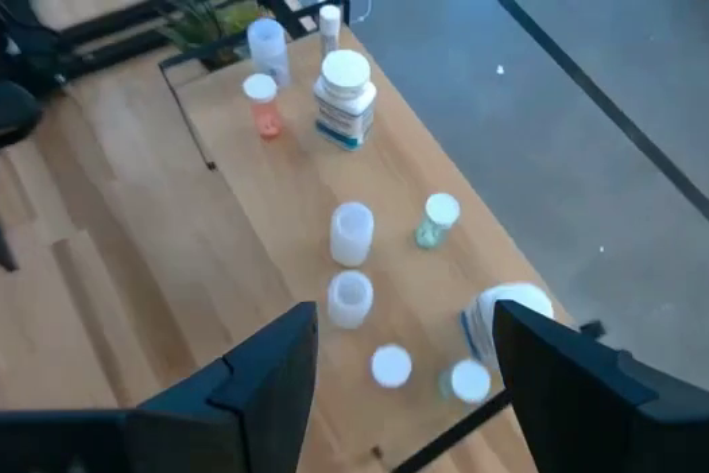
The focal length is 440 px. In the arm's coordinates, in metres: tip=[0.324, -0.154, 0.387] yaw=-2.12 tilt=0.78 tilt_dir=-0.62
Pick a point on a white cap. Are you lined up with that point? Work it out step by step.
White cap: pixel (391, 359)
Spot straight below the gripper: (364, 400)
Gap right in the picture ~ 0.015 m
Gap up in the picture ~ 0.022 m
Picture right, in the arm's axes = (cos(yaw), sin(yaw)) = (cos(-2.12), sin(-2.12)) = (-0.522, -0.853)
Picture up, in the arm's axes = (-sin(yaw), cos(yaw)) = (0.853, -0.522)
Move = gap right * picture right + gap up * picture up = 0.015 * (-0.522, -0.853) + 0.022 * (0.853, -0.522) = (0.011, -0.024) m
Goal = tip + move = (0.324, -0.154) + (0.011, -0.024) = (0.335, -0.178) m
Distance to move = sqrt(0.011**2 + (-0.024)**2) = 0.026 m
Lined up (within 0.02 m)? 0.026 >= 0.02, so no
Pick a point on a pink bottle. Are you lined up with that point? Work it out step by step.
Pink bottle: pixel (259, 85)
Spot straight below the gripper: (364, 400)
Gap right in the picture ~ -0.093 m
Gap up in the picture ~ 0.241 m
Picture right, in the arm's axes = (cos(yaw), sin(yaw)) = (cos(-2.12), sin(-2.12)) = (-0.522, -0.853)
Picture up, in the arm's axes = (-sin(yaw), cos(yaw)) = (0.853, -0.522)
Move = gap right * picture right + gap up * picture up = -0.093 * (-0.522, -0.853) + 0.241 * (0.853, -0.522) = (0.254, -0.046) m
Goal = tip + move = (0.324, -0.154) + (0.254, -0.046) = (0.578, -0.200) m
Distance to move = sqrt(0.254**2 + (-0.046)**2) = 0.258 m
Lined up (within 0.02 m)? 0.258 >= 0.02, so no
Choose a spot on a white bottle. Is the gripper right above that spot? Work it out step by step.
White bottle: pixel (345, 92)
Spot straight below the gripper: (364, 400)
Gap right in the picture ~ -0.021 m
Gap up in the picture ~ 0.226 m
Picture right, in the arm's axes = (cos(yaw), sin(yaw)) = (cos(-2.12), sin(-2.12)) = (-0.522, -0.853)
Picture up, in the arm's axes = (-sin(yaw), cos(yaw)) = (0.853, -0.522)
Move = gap right * picture right + gap up * picture up = -0.021 * (-0.522, -0.853) + 0.226 * (0.853, -0.522) = (0.204, -0.100) m
Goal = tip + move = (0.324, -0.154) + (0.204, -0.100) = (0.528, -0.254) m
Distance to move = sqrt(0.204**2 + (-0.100)**2) = 0.227 m
Lined up (within 0.02 m)? 0.227 >= 0.02, so no
